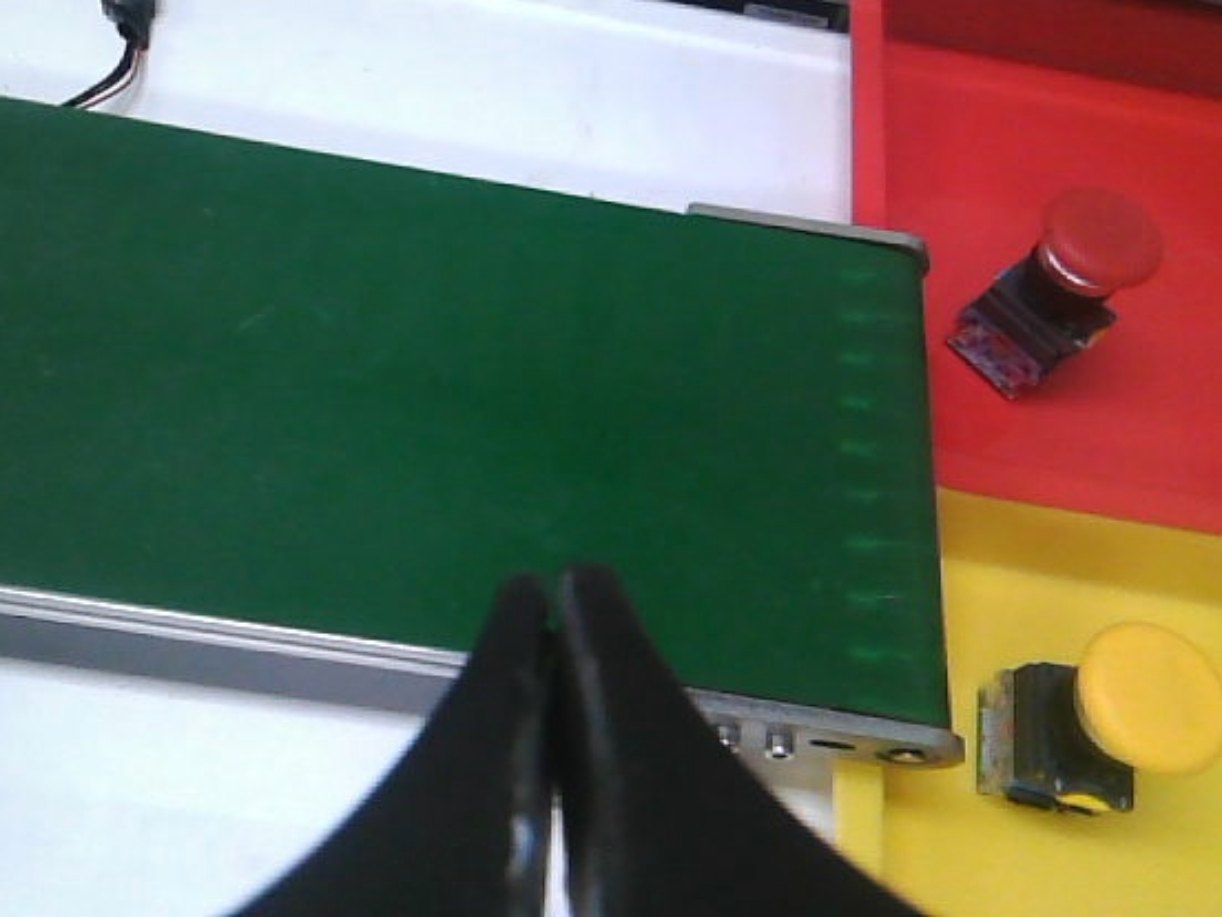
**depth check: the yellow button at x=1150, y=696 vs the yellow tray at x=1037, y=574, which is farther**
the yellow tray

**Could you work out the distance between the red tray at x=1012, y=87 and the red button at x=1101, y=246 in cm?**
16.7 cm

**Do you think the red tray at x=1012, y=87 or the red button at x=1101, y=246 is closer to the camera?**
the red button

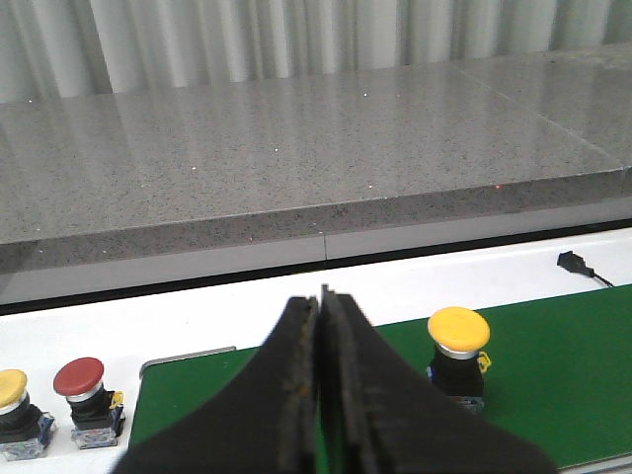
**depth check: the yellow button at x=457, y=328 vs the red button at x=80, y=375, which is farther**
the red button

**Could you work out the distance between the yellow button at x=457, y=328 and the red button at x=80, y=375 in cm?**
30.0 cm

